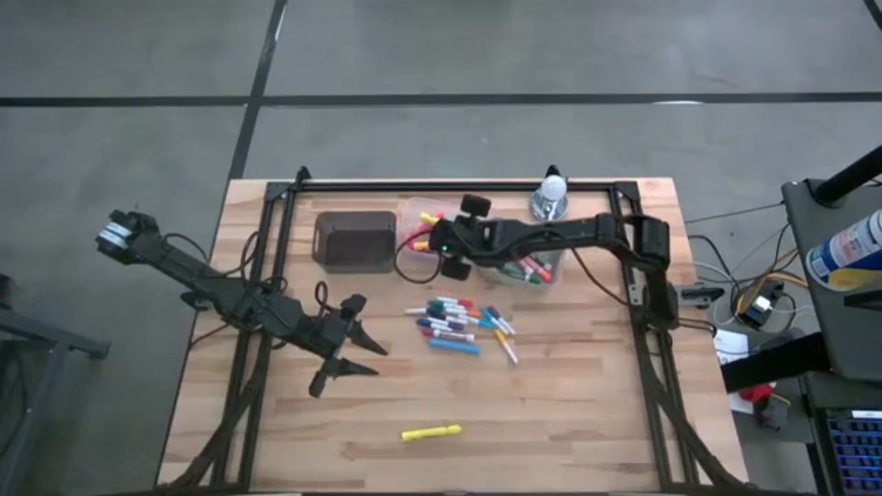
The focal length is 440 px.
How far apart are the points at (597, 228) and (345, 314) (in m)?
0.461
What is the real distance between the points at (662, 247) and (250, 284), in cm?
67.8
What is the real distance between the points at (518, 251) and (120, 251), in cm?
66.1
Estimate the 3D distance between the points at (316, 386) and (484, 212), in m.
0.485
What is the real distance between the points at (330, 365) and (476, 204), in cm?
44.0
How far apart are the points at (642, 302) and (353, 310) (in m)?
0.587
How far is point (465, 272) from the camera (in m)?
0.977
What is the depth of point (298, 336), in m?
0.739
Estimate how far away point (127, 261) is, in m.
0.731
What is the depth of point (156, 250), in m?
0.708
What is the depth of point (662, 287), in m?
0.817
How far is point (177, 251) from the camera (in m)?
0.719
